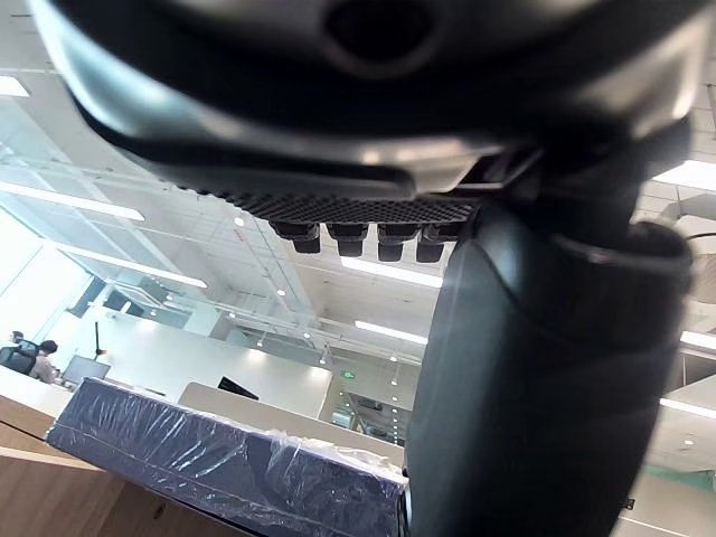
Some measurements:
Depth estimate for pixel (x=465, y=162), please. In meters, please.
0.050

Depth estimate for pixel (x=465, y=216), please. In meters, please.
0.068

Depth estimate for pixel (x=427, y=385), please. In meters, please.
0.065

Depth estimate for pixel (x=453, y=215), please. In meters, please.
0.071

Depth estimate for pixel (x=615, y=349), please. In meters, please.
0.042

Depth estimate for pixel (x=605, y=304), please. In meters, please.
0.042

